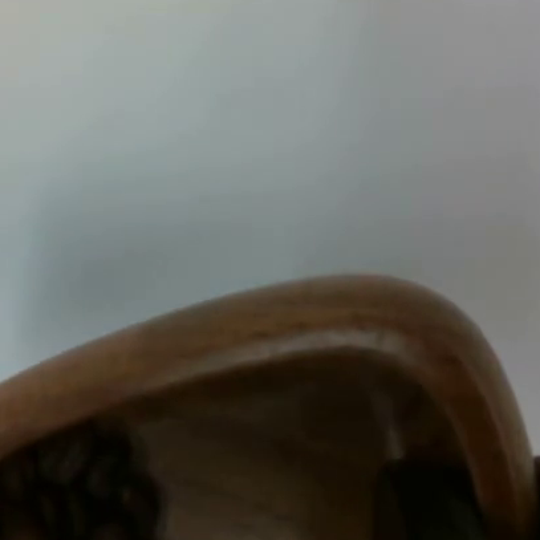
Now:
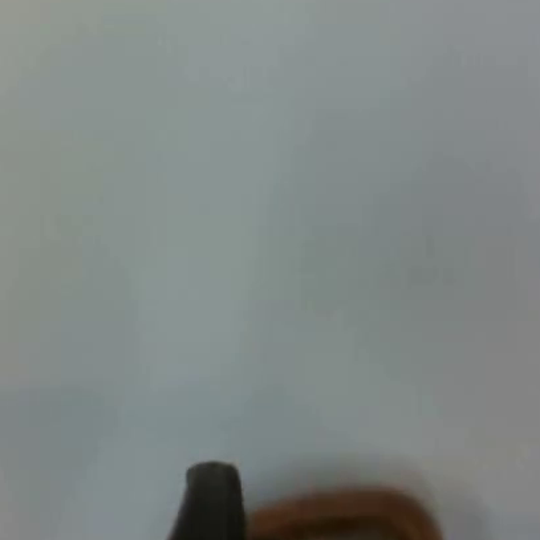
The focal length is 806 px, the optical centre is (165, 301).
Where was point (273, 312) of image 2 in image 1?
[146, 0]
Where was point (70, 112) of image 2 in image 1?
out of view
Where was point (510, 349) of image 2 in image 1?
[534, 39]
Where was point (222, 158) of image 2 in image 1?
out of view
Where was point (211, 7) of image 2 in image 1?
out of view
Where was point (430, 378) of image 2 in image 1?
[403, 97]
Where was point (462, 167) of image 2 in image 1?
out of view
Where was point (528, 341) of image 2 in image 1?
out of view
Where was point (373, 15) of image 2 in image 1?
out of view
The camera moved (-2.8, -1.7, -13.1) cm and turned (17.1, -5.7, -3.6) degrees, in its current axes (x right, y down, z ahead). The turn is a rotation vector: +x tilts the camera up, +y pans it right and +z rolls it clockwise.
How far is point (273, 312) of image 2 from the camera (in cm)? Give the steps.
Same point in image 1: (146, 0)
Lens distortion: small
Corrected for the turn = (146, 0) rotated by (-17.1, 5.7, 3.6) degrees = (236, 255)
Shift in y = 255 - 312 = -57 px
Pixels from centre = 255 - 301 = -46 px
Depth = (focal length * move down - pixels from centre * move ahead) / shift = (806 * (-1.7) - (-46) * (-13.1)) / (-57) = (-1370.2 - 602.6) / (-57) = -1972.8 / (-57) = 34.6 cm
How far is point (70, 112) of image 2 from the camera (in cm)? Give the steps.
Same point in image 1: out of view, so can't triangulate
Depth: about 41.6 cm
